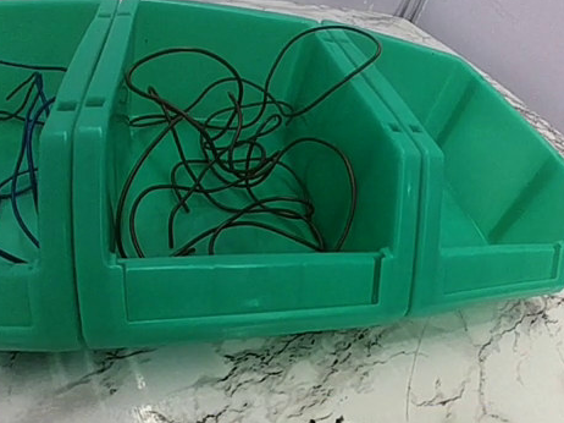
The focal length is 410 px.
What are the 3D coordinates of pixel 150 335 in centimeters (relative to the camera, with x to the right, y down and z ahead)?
(-4.3, 3.9, 12.4)

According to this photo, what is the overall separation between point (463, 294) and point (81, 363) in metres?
0.160

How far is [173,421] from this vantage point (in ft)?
0.439

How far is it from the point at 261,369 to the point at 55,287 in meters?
0.086

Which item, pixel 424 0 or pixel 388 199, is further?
pixel 424 0

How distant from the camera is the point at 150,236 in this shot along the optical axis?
0.187 m

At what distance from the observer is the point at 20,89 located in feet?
0.696

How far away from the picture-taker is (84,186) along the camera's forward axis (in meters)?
0.111

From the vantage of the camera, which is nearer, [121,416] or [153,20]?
[121,416]

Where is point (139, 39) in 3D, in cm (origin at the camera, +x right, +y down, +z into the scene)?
(-8.2, -9.7, 21.3)

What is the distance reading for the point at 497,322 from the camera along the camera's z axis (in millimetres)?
203

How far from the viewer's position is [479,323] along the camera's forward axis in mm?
199

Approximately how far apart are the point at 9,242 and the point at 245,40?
16.8 cm

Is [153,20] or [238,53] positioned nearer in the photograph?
[153,20]

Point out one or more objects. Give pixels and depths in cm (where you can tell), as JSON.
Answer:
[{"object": "tabletop", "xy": [510, 390], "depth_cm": 17.1}, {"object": "binned black cables", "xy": [230, 158]}, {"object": "green bin", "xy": [254, 292], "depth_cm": 13.4}]

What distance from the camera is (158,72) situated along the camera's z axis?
9.12 inches

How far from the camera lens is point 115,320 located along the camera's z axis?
0.118 m

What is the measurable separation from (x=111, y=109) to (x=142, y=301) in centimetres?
6.3
